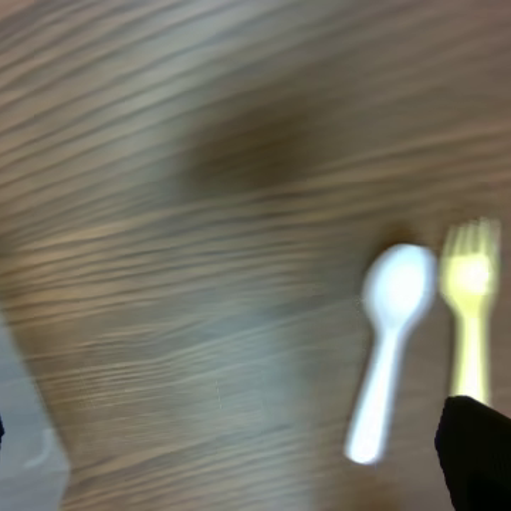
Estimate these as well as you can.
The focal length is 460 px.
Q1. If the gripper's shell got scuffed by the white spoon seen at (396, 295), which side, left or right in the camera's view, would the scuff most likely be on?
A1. Right

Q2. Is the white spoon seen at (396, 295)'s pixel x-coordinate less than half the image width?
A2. No

